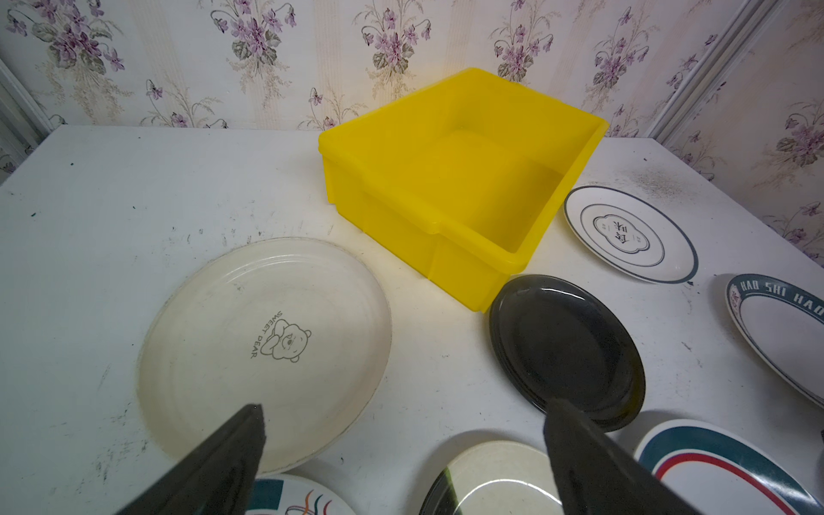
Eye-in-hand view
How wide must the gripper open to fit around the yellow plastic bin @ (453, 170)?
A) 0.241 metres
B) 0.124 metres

A)

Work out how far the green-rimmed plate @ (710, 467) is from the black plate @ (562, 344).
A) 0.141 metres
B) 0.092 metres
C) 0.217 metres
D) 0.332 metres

A)

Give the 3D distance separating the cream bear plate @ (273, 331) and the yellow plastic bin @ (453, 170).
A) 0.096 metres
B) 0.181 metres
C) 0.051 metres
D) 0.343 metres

D)

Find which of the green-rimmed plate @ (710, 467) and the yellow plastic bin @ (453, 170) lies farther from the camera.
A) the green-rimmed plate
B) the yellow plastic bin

B)

